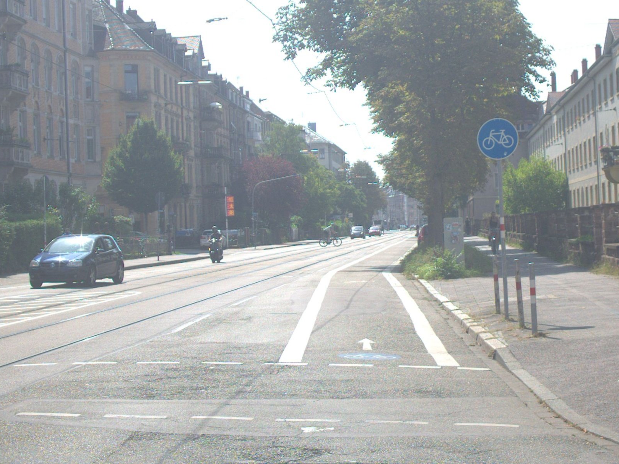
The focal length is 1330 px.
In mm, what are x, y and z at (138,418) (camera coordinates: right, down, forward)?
(-1387, 1503, 10761)

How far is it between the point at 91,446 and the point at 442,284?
2118 centimetres

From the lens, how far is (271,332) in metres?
18.6

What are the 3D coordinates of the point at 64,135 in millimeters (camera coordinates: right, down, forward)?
(-14297, -5622, 77274)

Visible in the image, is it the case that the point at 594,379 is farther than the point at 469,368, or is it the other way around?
the point at 469,368

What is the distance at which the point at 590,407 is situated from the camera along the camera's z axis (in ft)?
36.8

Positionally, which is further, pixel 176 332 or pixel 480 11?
pixel 480 11

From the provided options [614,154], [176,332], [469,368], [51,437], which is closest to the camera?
[51,437]

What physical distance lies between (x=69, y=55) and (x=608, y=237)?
51463 millimetres

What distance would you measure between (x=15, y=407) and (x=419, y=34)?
30584 mm

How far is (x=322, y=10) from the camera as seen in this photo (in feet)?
163

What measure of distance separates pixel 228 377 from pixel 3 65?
2187 inches

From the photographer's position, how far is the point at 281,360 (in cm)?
1517

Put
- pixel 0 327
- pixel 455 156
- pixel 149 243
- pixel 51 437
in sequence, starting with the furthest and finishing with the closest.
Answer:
pixel 149 243
pixel 455 156
pixel 0 327
pixel 51 437

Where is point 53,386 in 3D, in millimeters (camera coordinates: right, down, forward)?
(-2482, 1492, 12887)

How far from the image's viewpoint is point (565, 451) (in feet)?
30.1

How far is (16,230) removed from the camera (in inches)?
1906

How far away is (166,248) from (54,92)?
10854 mm

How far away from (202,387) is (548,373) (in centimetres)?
359

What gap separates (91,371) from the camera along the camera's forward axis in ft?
46.7

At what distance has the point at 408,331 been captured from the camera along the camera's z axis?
18907 mm

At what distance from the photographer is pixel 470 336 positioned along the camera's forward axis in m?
18.3

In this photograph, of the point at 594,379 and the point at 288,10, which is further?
the point at 288,10
